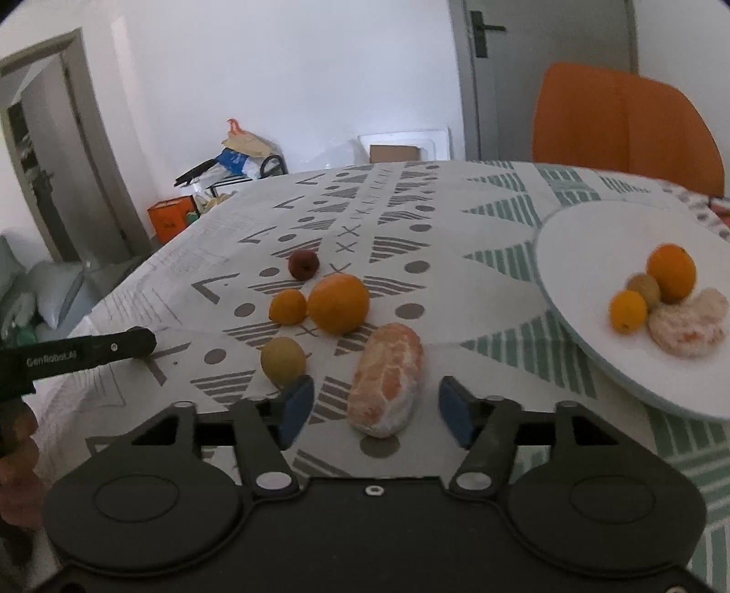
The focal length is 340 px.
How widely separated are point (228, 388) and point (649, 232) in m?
0.328

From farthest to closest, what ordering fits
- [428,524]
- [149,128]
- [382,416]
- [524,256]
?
1. [149,128]
2. [524,256]
3. [382,416]
4. [428,524]

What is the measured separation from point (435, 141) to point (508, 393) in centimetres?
158.2

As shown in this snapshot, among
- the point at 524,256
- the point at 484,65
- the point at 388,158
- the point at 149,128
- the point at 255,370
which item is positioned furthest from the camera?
the point at 149,128

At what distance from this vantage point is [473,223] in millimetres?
288

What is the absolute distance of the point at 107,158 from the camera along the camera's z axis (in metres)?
1.801

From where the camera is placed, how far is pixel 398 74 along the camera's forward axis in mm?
1344

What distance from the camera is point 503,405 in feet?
0.289

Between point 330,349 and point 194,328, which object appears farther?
point 194,328

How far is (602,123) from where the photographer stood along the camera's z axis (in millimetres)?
505

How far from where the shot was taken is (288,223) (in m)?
0.353

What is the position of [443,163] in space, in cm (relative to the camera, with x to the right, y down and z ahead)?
(9.4, -19.1, 43.8)

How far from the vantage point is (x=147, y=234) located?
2270 mm

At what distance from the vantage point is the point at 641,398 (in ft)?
0.362

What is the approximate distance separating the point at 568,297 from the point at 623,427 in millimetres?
77

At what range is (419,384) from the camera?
0.173 m

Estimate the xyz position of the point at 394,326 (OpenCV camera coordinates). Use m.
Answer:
(0.010, 0.014, 0.184)

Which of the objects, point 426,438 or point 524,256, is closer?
point 426,438

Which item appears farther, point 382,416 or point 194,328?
point 194,328

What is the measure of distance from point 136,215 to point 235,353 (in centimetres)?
270.8

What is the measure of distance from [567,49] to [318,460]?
171.9cm

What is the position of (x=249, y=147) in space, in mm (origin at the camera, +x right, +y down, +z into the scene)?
(-685, -838, 1640)

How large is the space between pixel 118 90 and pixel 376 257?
2.774 metres
